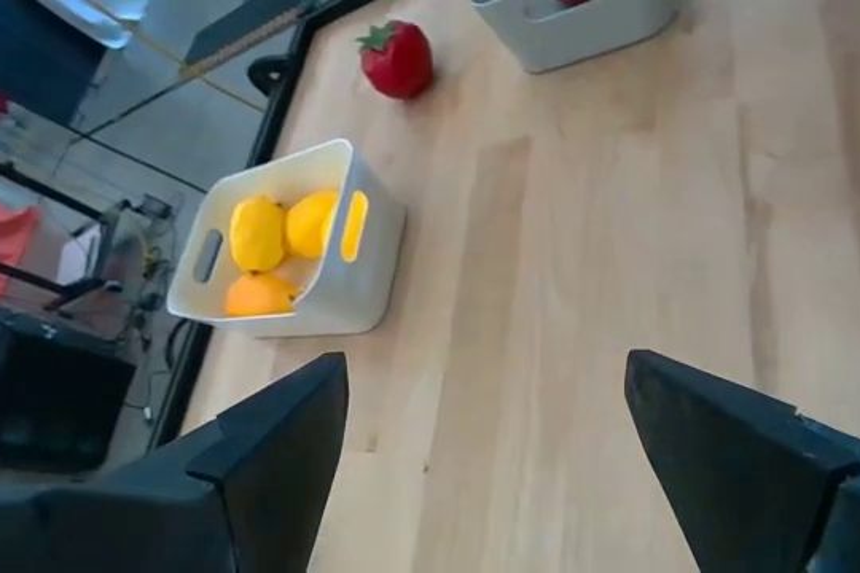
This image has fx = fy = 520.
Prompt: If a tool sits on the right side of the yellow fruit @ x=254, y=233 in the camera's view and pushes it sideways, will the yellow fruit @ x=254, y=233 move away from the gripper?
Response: yes

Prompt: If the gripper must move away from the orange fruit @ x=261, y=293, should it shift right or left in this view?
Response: right

